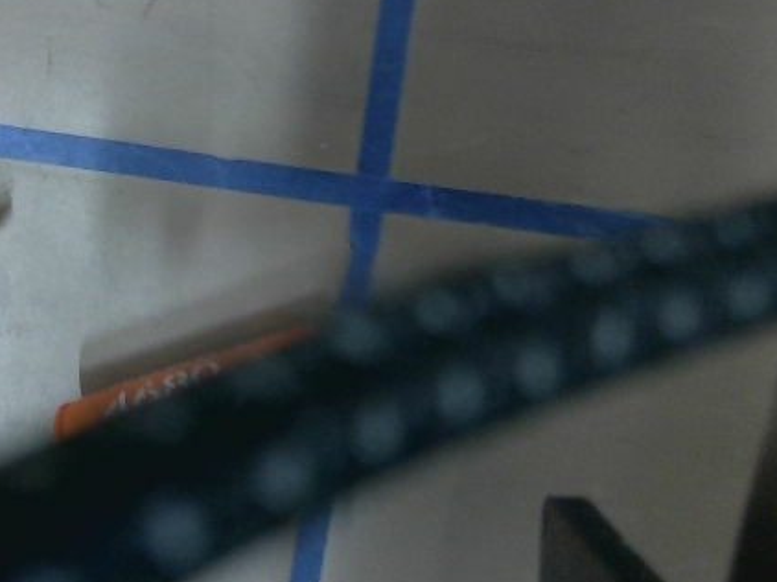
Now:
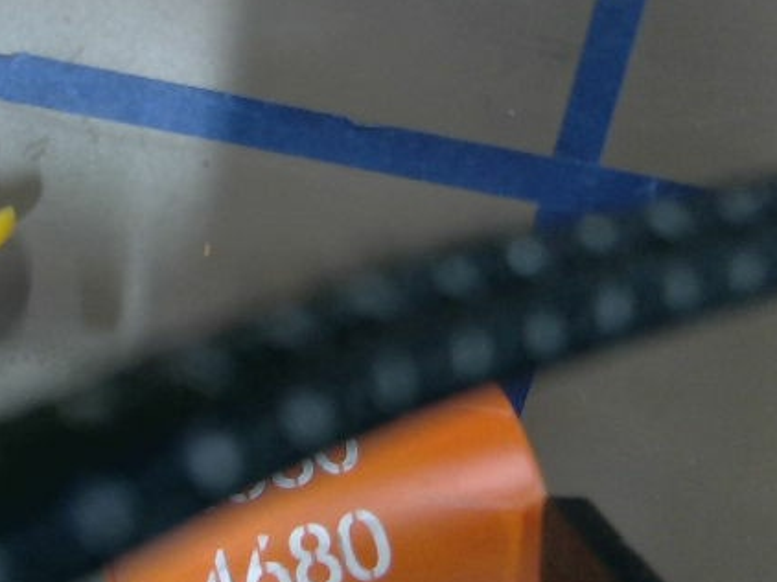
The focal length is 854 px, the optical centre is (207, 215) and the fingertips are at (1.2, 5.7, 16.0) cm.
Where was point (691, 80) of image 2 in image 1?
[443, 118]
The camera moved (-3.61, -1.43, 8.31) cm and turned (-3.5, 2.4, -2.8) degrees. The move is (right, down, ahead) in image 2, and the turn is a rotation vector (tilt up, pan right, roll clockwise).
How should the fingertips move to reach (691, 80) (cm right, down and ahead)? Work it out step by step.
Same point in image 1: (443, 118)
Lens distortion: small
With the camera's turn undone = (443, 118) rotated by (3.5, -2.4, 2.8) degrees = (412, 77)
Shift in x = 412 - 691 = -279 px
Pixels from centre = 412 - 207 = 205 px
Depth = (focal length * move right - pixels from centre * move ahead) / shift = (854 * (-3.61) - 205 * 8.31) / (-279) = (-3082.94 - 1703.55) / (-279) = -4786.49 / (-279) = 17.2 cm
Right of the camera = (x - centre x) * depth / focal length = (691 - 207) * 17.2 / 854 = 9.7 cm
Down from the camera = (y - centre y) * depth / focal length = (80 - 215) * 17.2 / 854 = -2.7 cm
From the fingertips = (right, down, depth) - fingertips = (9.7, -2.7, 17.2) - (1.2, 5.7, 16.0) = (8.5, -8.4, 1.2) cm
Between the fingers? no
